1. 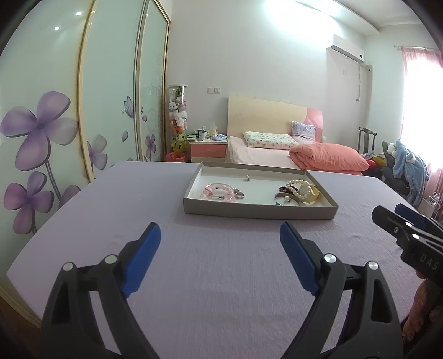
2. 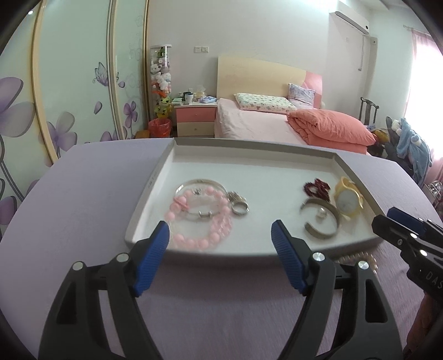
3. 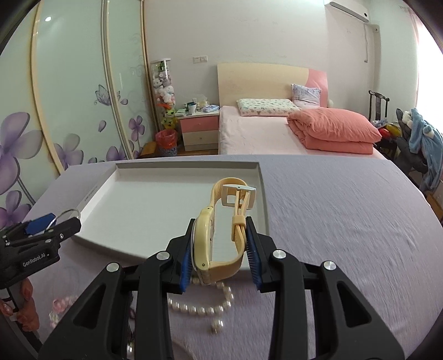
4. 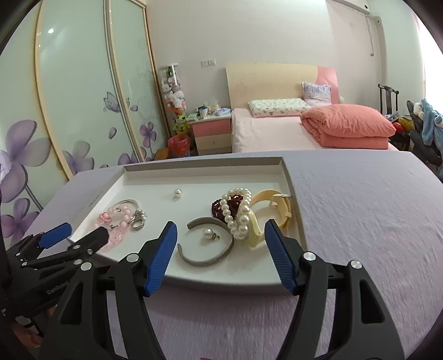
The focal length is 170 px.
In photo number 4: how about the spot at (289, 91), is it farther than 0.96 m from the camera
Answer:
Yes.
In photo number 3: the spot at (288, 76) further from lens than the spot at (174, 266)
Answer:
Yes.
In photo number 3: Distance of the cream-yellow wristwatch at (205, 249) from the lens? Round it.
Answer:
0.1 m.
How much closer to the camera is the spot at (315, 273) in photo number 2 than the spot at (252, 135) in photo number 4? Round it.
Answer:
1.2 m.
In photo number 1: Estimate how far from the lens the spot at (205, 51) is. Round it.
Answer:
1.8 m.
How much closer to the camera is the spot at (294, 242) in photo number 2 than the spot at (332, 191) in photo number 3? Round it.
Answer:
0.2 m.
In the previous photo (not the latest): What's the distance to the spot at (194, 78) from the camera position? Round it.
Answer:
1.8 m.
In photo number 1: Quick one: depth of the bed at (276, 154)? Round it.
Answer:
1.7 m.
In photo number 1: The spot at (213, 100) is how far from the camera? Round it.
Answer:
2.1 m.
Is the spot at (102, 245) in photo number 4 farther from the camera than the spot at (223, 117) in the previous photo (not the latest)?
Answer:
No.
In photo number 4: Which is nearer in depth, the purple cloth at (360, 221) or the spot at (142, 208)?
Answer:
The purple cloth at (360, 221).
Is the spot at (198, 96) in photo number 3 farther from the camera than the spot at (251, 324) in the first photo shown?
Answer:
Yes.
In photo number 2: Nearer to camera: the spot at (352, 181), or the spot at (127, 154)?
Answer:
The spot at (352, 181).
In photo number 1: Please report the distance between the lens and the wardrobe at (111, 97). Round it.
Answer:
0.9 m.
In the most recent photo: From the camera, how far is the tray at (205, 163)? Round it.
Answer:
0.3 m.
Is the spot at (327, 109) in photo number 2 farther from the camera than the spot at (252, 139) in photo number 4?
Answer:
Yes.
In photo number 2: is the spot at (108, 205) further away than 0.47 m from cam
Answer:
No.
